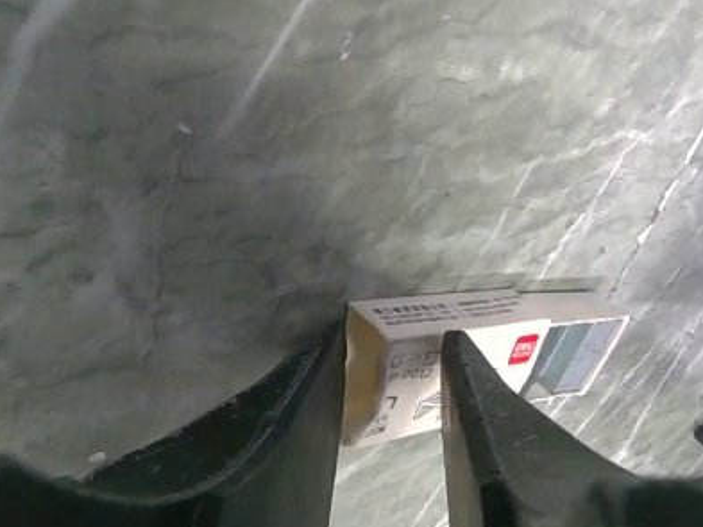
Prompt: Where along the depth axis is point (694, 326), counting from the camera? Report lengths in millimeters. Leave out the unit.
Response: 267

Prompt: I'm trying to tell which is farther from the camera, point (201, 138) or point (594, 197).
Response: point (594, 197)

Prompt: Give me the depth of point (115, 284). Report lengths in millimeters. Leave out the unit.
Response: 118

